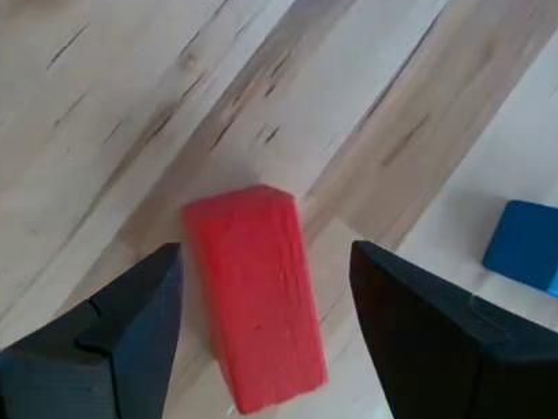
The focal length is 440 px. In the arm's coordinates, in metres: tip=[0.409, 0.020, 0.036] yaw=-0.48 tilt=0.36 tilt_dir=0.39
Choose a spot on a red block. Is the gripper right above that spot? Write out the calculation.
Red block: at (255, 295)
Spot straight below the gripper: (257, 247)
Offset right in the image ≈ 0.000 m
Offset up in the image ≈ -0.013 m
Image right, in the arm's axes = (cos(yaw), sin(yaw)) = (cos(-0.48), sin(-0.48)) = (0.887, -0.462)
Image up, in the arm's axes = (-sin(yaw), cos(yaw)) = (0.462, 0.887)
Move = offset right * image right + offset up * image up = 0.000 * (0.887, -0.462) + (-0.013) * (0.462, 0.887) = (-0.006, -0.012) m
Target = tip + move = (0.409, 0.020) + (-0.006, -0.012) = (0.403, 0.008) m
Length of the move = sqrt((-0.006)^2 + (-0.012)^2) = 0.013 m
Lined up (within 0.02 m)? 0.013 < 0.02, so yes
